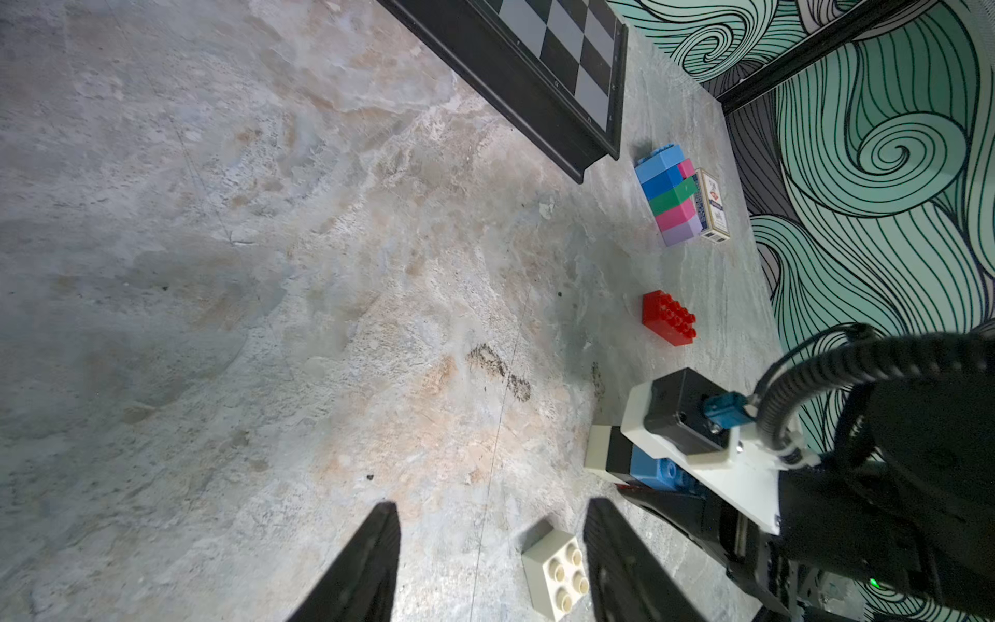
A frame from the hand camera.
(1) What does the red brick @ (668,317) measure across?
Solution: It's about 3.7 cm across.
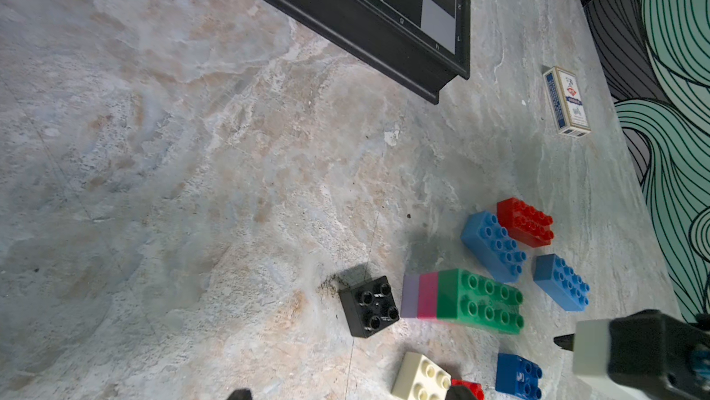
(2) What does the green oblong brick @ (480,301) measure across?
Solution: It's about 3.1 cm across.
